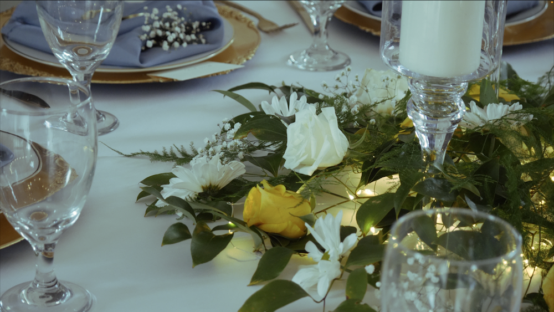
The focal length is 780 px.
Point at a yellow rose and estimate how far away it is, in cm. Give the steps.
Location: (276, 210)
Edge pixels: (246, 199), (303, 221)
Apparent size = √((303 - 246)² + (221 - 199)²) = 61 px
True size ≈ 4.2 cm
Distance = focal length · true size / apparent size = 780 · 4.2 / 61 = 53.7 cm
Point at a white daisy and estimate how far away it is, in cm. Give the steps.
Location: (201, 178)
Edge pixels: (161, 191), (243, 164)
Apparent size = √((243 - 161)² + (191 - 164)²) = 86 px
True size ≈ 6.3 cm
Distance = focal length · true size / apparent size = 780 · 6.3 / 86 = 57.1 cm
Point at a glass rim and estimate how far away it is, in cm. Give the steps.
Location: (465, 213)
Edge pixels: (390, 229), (521, 243)
Apparent size = √((521 - 390)² + (243 - 229)²) = 132 px
True size ≈ 6.8 cm
Distance = focal length · true size / apparent size = 780 · 6.8 / 132 = 40.2 cm
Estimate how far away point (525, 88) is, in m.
0.685
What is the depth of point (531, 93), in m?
0.675
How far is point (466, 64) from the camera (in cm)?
49.0
